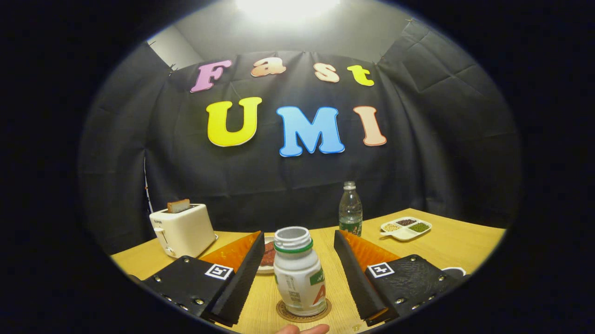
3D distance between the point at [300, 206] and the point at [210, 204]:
17.0 inches.
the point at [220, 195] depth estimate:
25.0 inches.
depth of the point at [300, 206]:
27.3 inches.
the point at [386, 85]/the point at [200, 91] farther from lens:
The point at [386, 85].
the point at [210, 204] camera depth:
24.5 inches.
